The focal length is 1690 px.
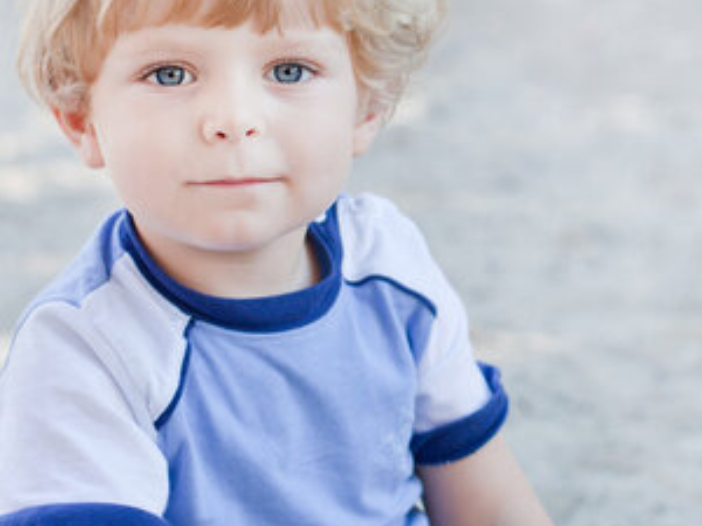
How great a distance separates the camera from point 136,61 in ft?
4.84

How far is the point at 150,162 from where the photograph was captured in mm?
1474

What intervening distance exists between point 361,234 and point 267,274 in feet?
0.48

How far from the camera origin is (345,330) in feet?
5.25

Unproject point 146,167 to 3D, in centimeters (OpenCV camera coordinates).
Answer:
(-18, -8, 148)

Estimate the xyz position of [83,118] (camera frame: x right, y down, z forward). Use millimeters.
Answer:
(-250, -136, 1587)

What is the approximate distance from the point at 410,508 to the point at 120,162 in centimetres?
47

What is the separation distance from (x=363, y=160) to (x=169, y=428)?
3.42m

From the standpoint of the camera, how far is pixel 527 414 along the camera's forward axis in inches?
118

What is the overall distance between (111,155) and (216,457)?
28 cm

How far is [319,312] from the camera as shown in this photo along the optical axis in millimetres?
1577

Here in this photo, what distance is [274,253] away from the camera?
5.18 feet

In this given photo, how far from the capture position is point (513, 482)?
1.76 m

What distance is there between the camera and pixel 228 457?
1.52 metres

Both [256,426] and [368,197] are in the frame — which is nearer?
[256,426]

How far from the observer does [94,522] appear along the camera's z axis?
4.67 feet

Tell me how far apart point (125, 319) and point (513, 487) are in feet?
1.58

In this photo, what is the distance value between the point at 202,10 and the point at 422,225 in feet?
9.38

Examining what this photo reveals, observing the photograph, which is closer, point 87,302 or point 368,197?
point 87,302

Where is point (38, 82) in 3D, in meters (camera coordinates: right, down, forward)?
(-0.29, -0.17, 1.58)
